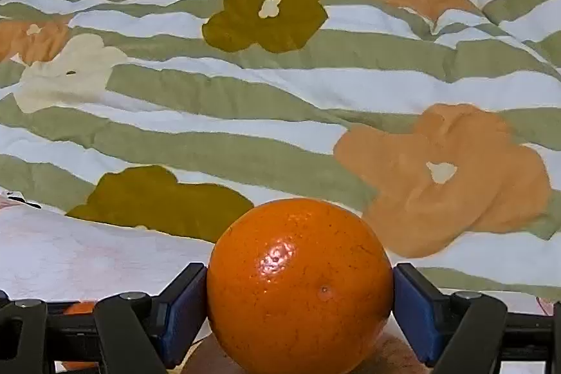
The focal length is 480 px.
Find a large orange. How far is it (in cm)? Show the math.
Pixel: (298, 275)
Endpoints: (207, 291), (392, 291)
Apparent span = 392 - 207 = 185 px
True span ~ 5.2 cm
Depth = focal length * true span / apparent span = 480 * 5.2 / 185 = 13.5 cm
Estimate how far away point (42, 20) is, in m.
1.021
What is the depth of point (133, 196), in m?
0.631
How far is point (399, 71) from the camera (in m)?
0.704
